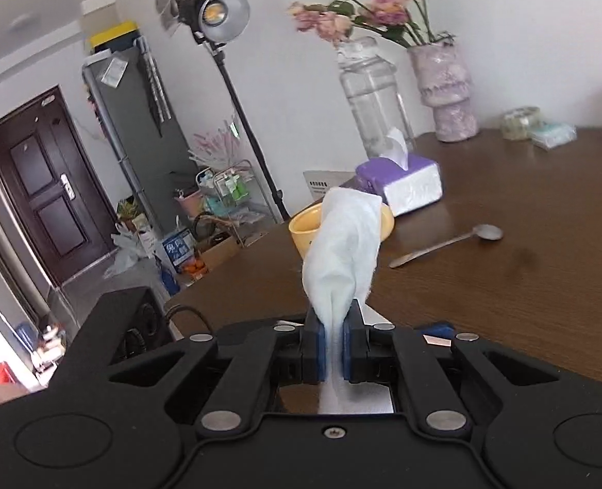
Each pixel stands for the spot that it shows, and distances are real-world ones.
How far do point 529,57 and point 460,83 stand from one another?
0.170 metres

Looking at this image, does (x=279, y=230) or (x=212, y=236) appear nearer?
(x=279, y=230)

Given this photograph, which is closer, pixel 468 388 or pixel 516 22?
pixel 468 388

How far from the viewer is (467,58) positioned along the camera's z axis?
0.748 meters

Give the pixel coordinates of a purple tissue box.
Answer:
(403, 179)

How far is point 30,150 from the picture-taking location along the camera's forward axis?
10.745ft

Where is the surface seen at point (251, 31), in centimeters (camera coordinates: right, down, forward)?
(-21.3, -83.7, 134.7)

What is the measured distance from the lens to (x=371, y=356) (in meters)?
0.090

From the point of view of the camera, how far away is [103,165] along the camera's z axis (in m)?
3.558

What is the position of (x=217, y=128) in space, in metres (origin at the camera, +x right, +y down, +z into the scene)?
(-0.483, -0.656, 2.085)

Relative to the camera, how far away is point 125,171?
2.652m

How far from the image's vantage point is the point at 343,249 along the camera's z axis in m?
0.134

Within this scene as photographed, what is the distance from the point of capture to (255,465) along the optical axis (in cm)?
5.0

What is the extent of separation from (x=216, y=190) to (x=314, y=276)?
195.6 centimetres

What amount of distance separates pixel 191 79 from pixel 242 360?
228.6 cm

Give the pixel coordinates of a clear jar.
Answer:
(374, 99)

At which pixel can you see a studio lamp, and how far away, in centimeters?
[220, 14], 106.4 centimeters

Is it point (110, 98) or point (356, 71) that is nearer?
point (356, 71)

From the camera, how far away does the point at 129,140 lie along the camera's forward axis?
2550 millimetres

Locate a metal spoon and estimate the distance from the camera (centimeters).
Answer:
(447, 243), 47.7 centimeters

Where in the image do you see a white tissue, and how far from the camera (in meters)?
(344,248), 0.134 meters

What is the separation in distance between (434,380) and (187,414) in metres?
0.050

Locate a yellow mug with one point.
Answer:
(309, 227)
